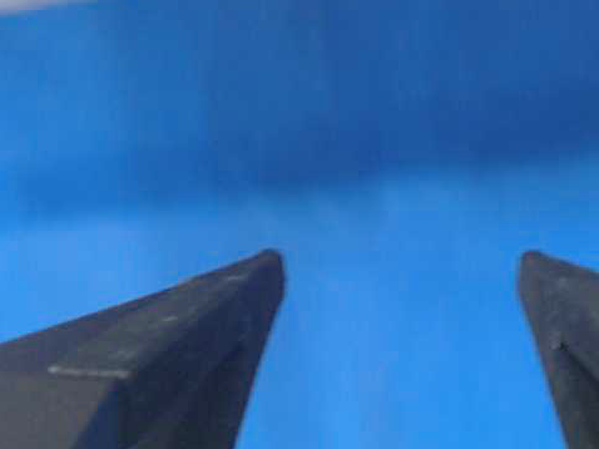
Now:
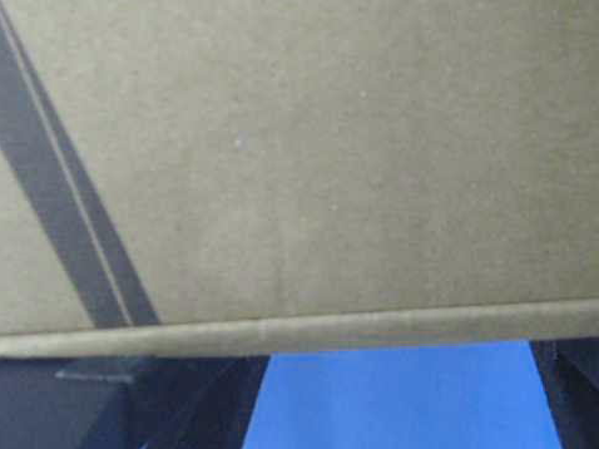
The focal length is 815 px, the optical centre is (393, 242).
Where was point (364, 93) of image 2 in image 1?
out of view
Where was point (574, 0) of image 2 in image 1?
out of view
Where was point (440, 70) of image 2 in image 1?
out of view
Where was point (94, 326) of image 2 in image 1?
out of view
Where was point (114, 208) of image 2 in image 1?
out of view
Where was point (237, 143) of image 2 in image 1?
out of view
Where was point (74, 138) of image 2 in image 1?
out of view
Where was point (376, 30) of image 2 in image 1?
out of view
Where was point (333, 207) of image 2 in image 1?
out of view
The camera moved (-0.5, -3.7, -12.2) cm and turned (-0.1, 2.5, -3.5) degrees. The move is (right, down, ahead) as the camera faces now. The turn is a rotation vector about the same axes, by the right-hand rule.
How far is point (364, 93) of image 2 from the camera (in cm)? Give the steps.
In image 1: out of view, so can't triangulate
Depth by eye ≈ 8.9 cm
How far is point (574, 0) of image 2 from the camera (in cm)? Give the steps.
In image 1: out of view, so can't triangulate
Depth by eye ≈ 8.5 cm
